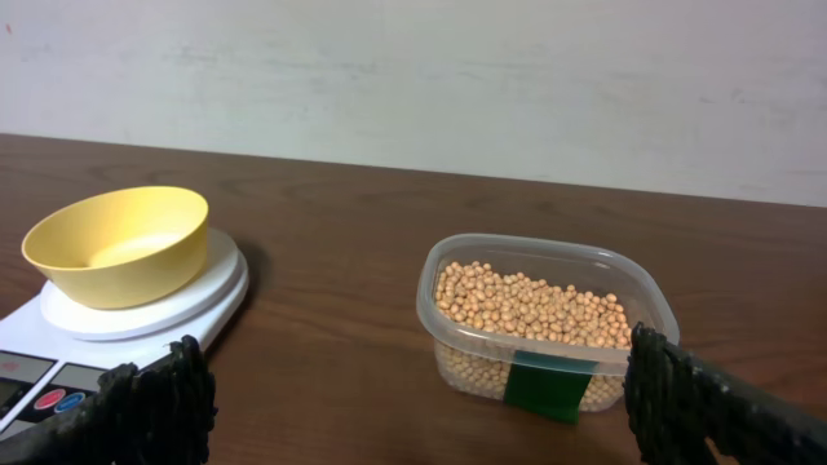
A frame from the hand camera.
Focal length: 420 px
Where does the scale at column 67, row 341 sit, left or right, with respect to the gripper? Reply in plain English.
left
Where does the green label sit, left or right, with respect to the gripper? Reply in plain English.
right
Where does the bowl at column 116, row 247 sit, left or right, with respect to the gripper? Reply in plain English.
left
quick one: wrist camera frame, up or down for the fingers to point at the green label
Reply in plain English.
The gripper should go down.
How far should I advance the hand so its fingertips are level with the bowl at column 116, row 247? No need to be exact. Reply in plain English.
Something like 235mm.
Measured only along the gripper's pointing direction, how far away from the fingertips is the green label? No need to be exact. Reply in plain English.
123mm along the approach axis.
